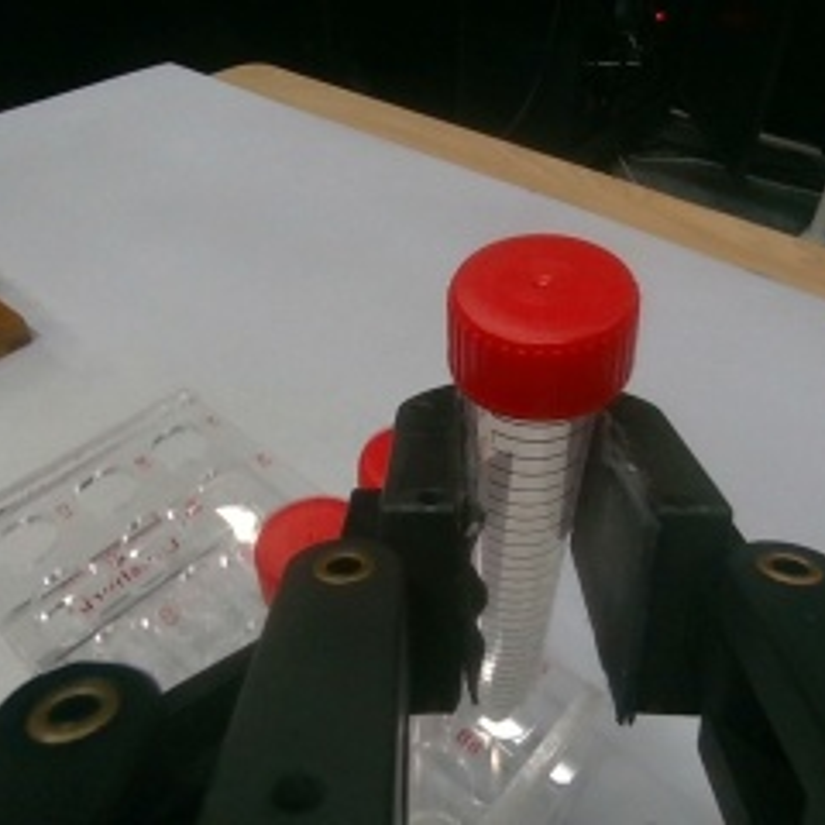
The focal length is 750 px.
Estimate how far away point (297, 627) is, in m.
0.061
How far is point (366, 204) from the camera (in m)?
0.483
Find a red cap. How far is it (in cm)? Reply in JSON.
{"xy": [297, 524], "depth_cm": 12.7}
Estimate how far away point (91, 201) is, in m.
0.479
